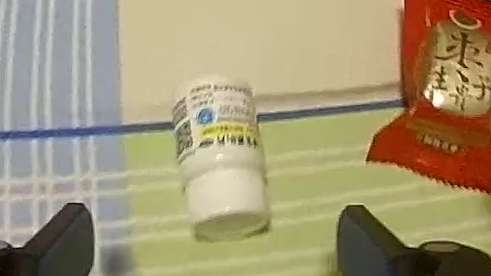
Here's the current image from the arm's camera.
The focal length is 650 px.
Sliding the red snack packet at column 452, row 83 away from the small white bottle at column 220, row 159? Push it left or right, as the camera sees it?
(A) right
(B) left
A
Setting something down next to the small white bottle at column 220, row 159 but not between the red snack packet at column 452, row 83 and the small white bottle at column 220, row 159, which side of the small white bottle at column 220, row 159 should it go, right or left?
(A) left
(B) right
A
